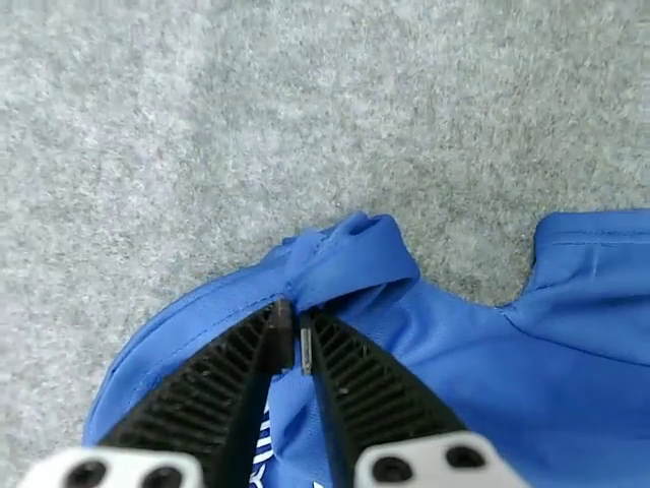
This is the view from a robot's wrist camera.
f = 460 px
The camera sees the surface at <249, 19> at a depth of 17.7 centimeters.
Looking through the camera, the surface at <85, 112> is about 17.9 centimeters away.
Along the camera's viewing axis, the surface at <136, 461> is 7.3 centimeters out.
